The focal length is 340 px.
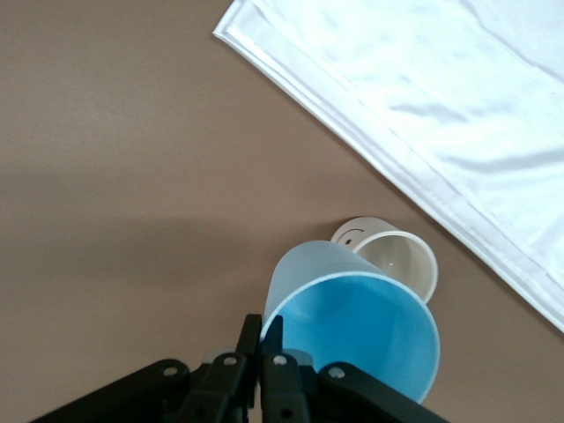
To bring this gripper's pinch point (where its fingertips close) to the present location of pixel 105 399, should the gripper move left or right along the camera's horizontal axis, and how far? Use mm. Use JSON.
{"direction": "left", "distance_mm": 40}

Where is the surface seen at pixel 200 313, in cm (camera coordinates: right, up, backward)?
(-9.6, -11.1, -38.7)

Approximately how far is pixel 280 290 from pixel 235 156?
0.232 metres

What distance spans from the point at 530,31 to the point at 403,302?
367 mm

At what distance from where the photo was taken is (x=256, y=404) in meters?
0.229

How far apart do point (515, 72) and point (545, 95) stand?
44mm

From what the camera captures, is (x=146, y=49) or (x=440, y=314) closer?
(x=146, y=49)

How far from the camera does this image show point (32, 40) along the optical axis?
1.040ft

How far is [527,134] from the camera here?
1.262 ft

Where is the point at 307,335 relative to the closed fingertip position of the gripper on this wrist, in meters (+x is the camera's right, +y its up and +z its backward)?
(0.025, -0.013, -0.050)

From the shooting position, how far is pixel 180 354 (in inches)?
15.29

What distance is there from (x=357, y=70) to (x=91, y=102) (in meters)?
0.271

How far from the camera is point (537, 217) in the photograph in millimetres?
406

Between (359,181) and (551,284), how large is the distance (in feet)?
0.921

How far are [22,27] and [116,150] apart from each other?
132mm

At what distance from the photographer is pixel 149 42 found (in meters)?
0.337

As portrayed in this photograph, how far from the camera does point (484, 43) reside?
36.1cm

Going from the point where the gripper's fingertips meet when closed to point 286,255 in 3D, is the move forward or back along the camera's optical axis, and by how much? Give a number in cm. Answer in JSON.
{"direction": "forward", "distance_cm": 5.5}

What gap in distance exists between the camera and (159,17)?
333mm

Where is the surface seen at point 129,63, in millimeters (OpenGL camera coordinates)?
(-155, 151, -338)

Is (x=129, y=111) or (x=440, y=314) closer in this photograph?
(x=129, y=111)

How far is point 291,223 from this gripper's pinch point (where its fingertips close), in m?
0.223

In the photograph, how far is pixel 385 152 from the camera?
37.3 cm

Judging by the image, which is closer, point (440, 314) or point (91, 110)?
point (91, 110)

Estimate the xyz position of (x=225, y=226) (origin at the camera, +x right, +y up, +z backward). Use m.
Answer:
(-0.065, -0.012, -0.374)
